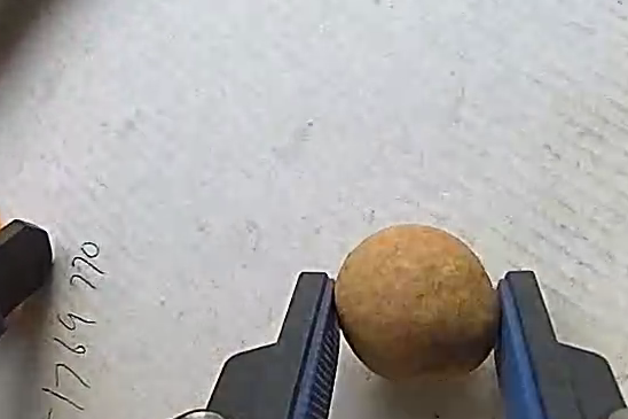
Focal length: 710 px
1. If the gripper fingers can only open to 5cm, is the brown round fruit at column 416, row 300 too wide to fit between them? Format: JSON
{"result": false}
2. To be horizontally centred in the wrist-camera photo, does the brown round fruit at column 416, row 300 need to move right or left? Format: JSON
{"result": "left"}
